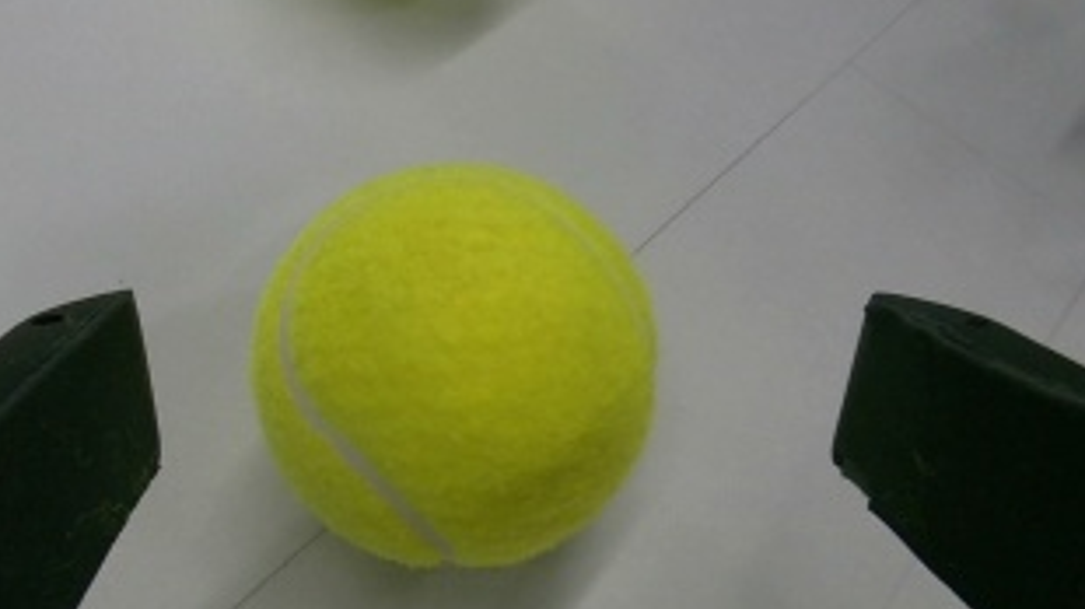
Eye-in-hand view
(1) 5 inches of clearance, enough for the yellow-green tennis ball at (456, 341)? (Y/N)
Solution: Y.
(2) What depth does the camera see the yellow-green tennis ball at (456, 341) at? Answer in inches.
Solution: 3.9 inches.
